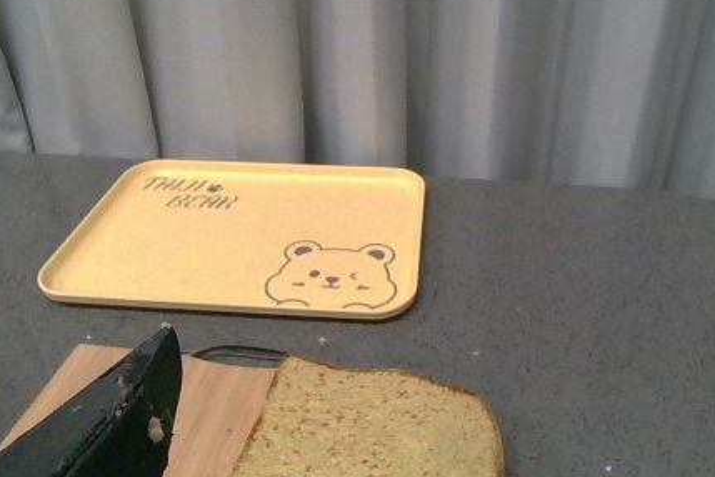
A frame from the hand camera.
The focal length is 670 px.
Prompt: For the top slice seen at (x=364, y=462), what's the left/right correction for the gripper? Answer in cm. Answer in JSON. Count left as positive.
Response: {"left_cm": 2.0}

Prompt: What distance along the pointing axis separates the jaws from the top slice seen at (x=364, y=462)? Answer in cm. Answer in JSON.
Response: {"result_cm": 16.7}

